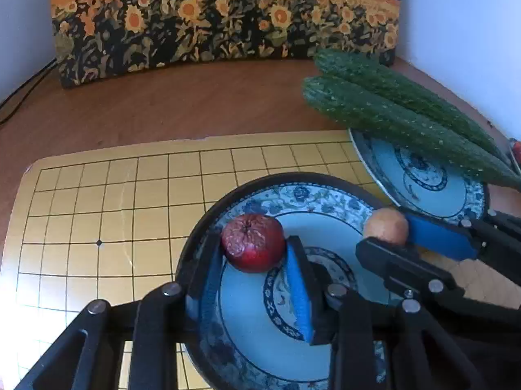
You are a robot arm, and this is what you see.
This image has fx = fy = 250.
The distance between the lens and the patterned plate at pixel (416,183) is 182 millimeters.
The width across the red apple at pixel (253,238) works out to 29 millimeters.
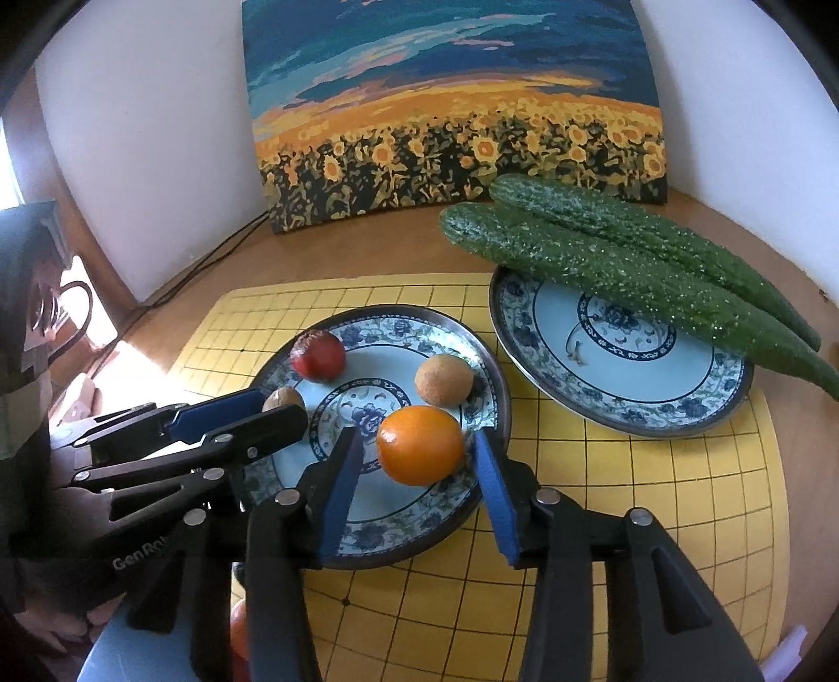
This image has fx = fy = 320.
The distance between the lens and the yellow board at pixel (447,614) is 96 millimeters.
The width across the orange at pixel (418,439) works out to 33 millimeters.
